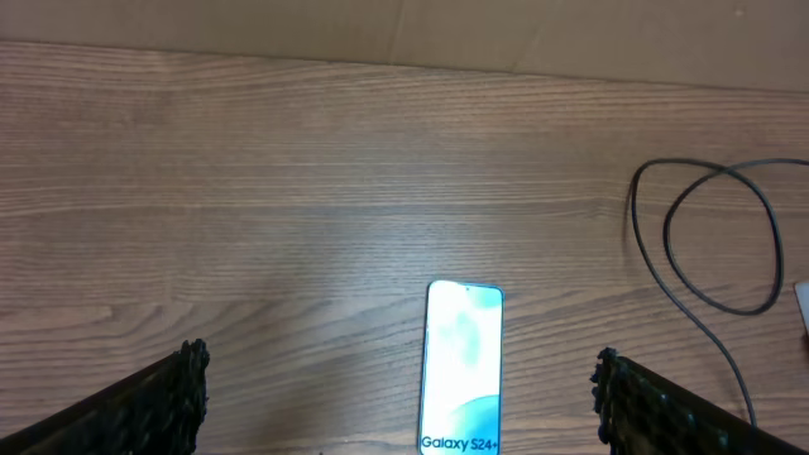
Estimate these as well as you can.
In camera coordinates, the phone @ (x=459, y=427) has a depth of 374 millimeters.
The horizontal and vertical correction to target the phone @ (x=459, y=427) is 49 millimeters to the right and 256 millimeters down.
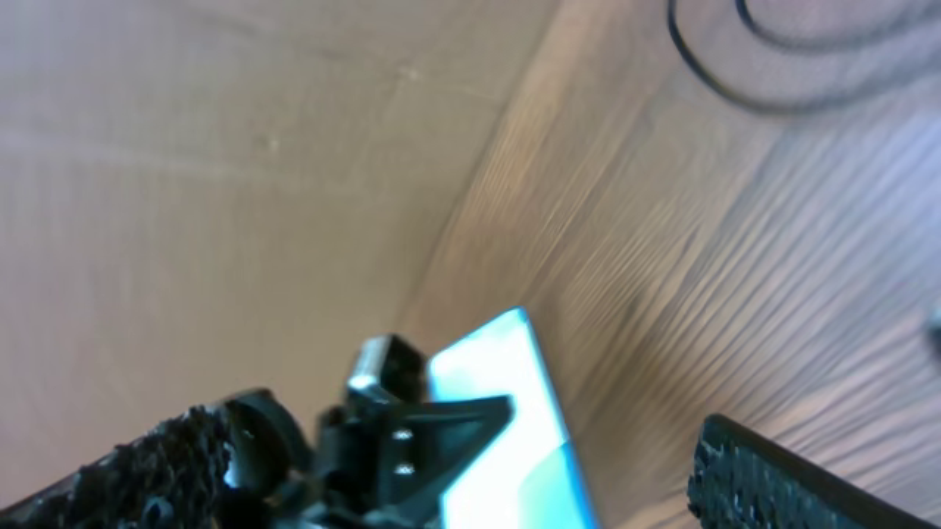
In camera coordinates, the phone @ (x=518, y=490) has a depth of 238 millimeters.
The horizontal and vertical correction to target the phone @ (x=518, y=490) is 26 millimeters to the right and 131 millimeters down.
